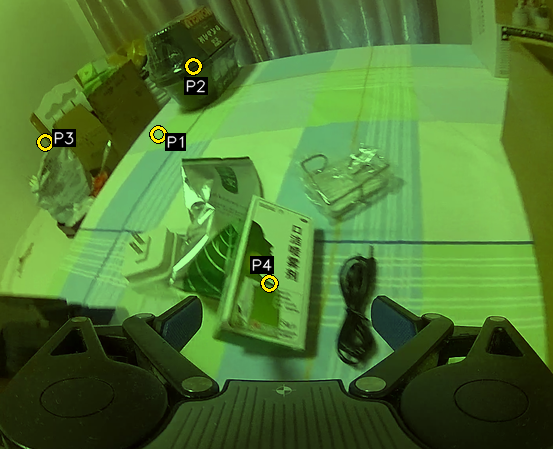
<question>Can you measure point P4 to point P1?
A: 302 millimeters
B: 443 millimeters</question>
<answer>B: 443 millimeters</answer>
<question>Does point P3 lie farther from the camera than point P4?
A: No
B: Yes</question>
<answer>B: Yes</answer>
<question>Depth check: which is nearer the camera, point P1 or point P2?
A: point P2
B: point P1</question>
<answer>A: point P2</answer>
